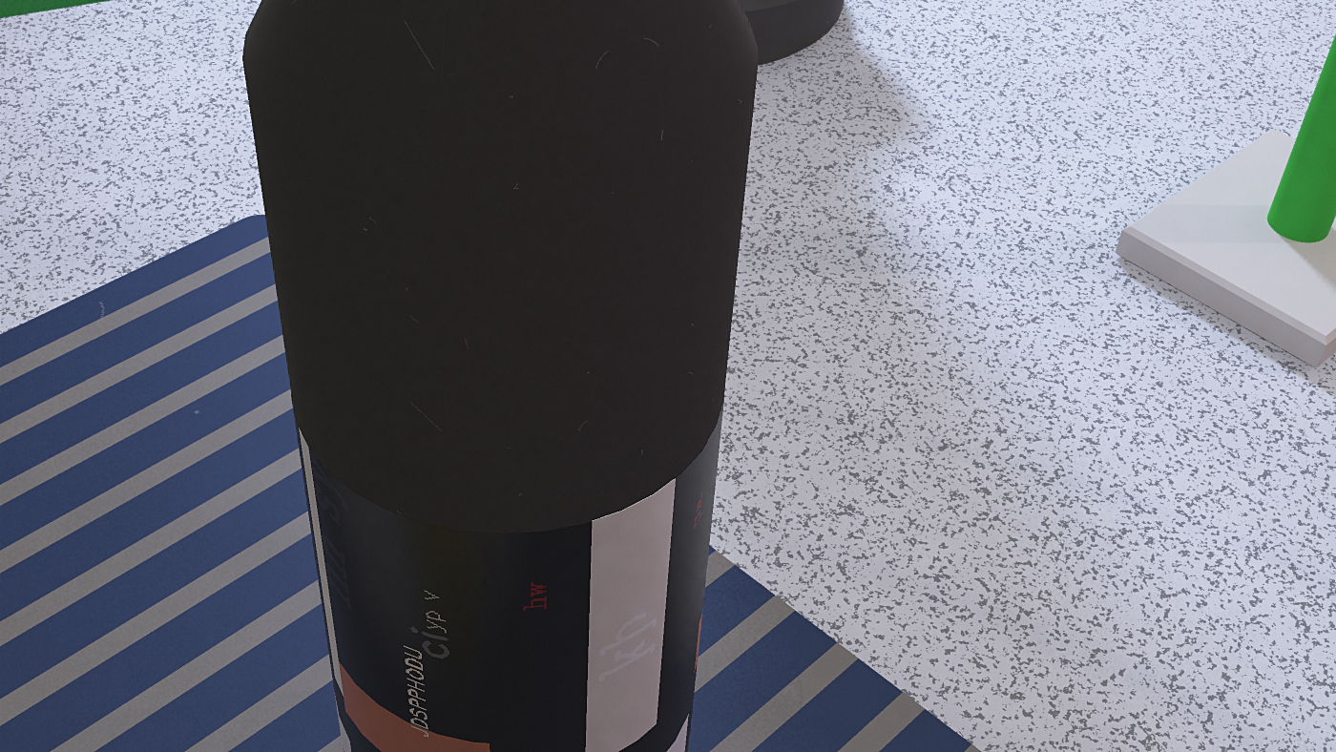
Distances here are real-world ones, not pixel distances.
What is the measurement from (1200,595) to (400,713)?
0.272 metres

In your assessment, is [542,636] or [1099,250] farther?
[1099,250]

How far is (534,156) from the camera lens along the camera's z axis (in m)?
0.245

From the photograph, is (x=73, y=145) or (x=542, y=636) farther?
(x=73, y=145)

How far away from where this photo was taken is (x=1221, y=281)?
595 mm

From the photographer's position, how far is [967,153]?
674 millimetres

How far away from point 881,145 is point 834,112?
0.098ft

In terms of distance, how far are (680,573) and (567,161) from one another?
0.384ft

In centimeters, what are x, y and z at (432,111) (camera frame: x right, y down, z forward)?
(-3.5, -4.0, 24.3)

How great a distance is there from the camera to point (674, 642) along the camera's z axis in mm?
350

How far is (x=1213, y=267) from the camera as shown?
0.600 meters

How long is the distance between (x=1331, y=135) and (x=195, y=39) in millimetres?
469

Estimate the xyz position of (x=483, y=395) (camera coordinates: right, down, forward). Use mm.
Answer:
(-31, 3, 274)

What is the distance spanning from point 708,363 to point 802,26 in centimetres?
44.1

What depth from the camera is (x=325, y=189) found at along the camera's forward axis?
25.5 cm

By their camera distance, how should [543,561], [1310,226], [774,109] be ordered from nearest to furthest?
[543,561]
[1310,226]
[774,109]

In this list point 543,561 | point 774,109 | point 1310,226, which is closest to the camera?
point 543,561

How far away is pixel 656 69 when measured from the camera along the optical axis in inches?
9.86

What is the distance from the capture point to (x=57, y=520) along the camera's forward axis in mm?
498

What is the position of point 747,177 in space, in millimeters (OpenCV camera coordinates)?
(32, -80, 653)

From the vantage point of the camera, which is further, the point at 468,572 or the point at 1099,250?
the point at 1099,250

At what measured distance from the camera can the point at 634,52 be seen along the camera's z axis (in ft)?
0.812

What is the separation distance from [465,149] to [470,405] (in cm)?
5.1
